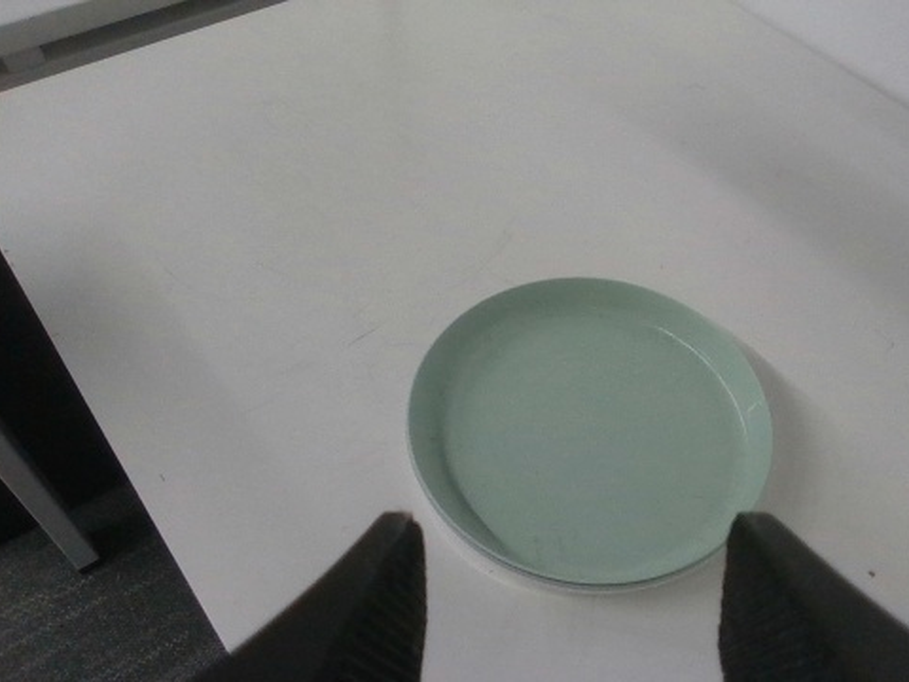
the mint green bowl how wide
[centimeters] Leave out the unit. -> 18.8
Give the depth of the mint green bowl relative to the camera. [centimeters] Leave out the unit. -> 46.4
